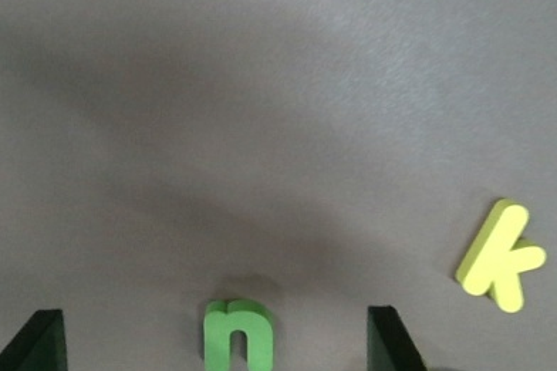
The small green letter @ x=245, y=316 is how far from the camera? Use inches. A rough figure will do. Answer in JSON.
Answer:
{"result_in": 7}
